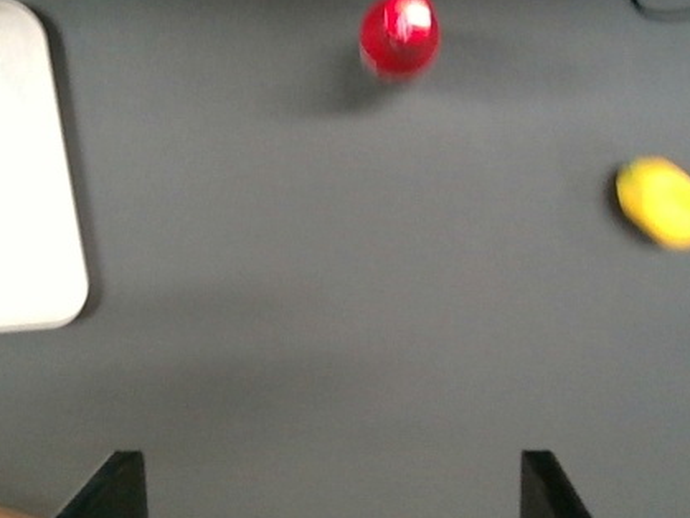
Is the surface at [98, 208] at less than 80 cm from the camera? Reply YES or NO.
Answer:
YES
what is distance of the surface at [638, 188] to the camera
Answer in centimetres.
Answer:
48.9 cm.
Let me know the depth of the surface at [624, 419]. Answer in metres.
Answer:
That's 0.556 m.
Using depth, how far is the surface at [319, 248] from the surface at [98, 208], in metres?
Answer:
approx 0.183 m
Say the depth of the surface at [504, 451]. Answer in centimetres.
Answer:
It's about 56.2 cm away.
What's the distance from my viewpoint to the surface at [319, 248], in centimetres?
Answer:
52.9 cm, roughly.
